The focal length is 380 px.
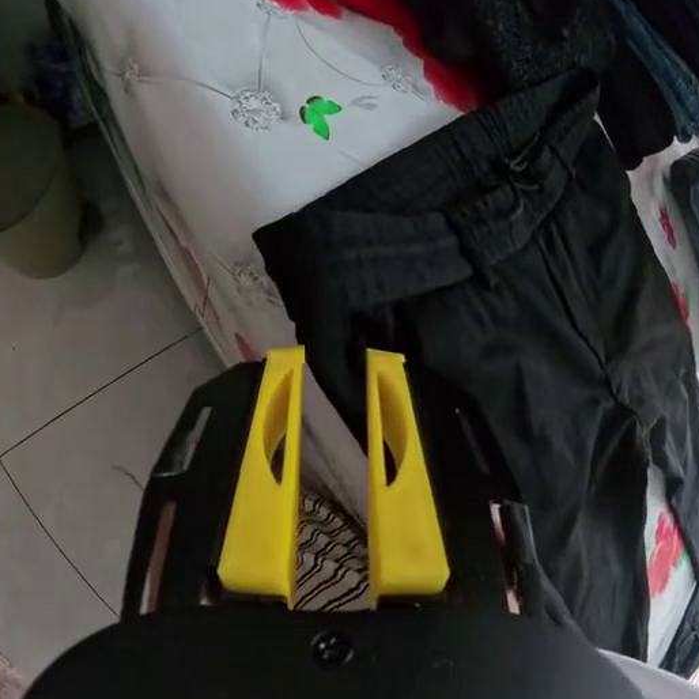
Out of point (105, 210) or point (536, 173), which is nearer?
point (536, 173)

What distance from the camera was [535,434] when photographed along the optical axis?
31.0 cm

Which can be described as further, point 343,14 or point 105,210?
point 105,210

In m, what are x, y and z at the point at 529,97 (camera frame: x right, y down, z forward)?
(0.199, -0.276, 0.338)

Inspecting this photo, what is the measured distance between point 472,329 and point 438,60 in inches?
12.53

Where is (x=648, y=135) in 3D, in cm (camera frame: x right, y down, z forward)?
(54.7, -39.0, 50.3)

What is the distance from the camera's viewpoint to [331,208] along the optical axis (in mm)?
259

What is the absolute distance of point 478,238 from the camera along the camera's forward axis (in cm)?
29.5

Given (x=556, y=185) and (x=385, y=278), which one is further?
(x=556, y=185)

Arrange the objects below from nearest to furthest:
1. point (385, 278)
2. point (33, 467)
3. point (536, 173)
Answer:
point (385, 278)
point (536, 173)
point (33, 467)

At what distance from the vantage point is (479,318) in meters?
0.294

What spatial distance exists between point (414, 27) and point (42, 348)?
1.126 metres

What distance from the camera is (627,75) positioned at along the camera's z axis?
0.466 m

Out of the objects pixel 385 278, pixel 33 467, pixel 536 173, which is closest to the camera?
pixel 385 278

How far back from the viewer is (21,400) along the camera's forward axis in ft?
2.669

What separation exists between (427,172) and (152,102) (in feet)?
0.774

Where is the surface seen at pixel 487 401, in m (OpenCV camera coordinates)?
(0.111, 0.042, 0.293)

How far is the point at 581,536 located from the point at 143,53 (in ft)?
2.101

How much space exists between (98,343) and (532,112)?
1.104 m

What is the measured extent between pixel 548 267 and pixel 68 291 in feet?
3.786

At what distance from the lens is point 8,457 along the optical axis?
77.0cm

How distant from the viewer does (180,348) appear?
3.380 ft

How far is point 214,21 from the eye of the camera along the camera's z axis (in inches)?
9.42
